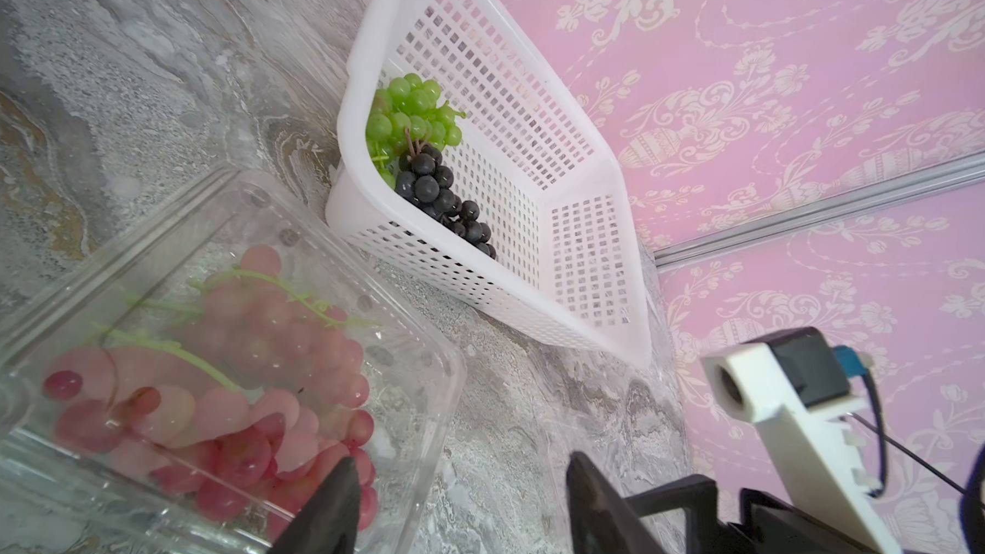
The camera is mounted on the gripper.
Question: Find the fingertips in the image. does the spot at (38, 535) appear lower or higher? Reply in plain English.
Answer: In the image, the spot at (38, 535) appears lower than the fingertips.

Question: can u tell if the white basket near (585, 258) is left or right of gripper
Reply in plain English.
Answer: With the gripper as reference, the white basket near (585, 258) sits to the right.

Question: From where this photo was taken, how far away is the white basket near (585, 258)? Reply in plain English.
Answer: The distance between the lens and the white basket near (585, 258) is 0.45 m.

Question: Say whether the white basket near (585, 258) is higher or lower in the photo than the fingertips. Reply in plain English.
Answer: The white basket near (585, 258) is higher in the photo.

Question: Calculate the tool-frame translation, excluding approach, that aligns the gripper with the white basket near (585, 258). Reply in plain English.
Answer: The in-plane displacement from the gripper axis to the white basket near (585, 258) amounts to 0.15 m right and 0.11 m down.

